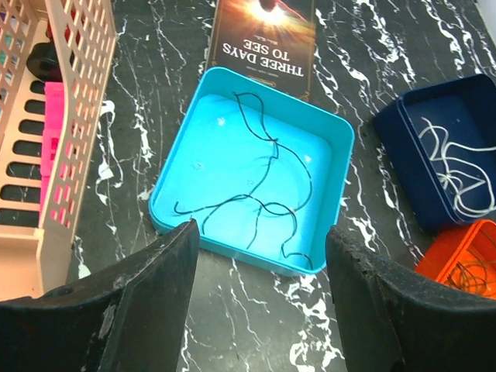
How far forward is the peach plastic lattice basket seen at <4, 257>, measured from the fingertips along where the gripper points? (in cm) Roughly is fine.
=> 6 cm
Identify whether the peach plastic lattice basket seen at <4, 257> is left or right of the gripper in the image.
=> left
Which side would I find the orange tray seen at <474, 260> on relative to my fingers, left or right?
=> right
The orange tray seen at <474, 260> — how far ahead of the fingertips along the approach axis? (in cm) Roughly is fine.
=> 13 cm
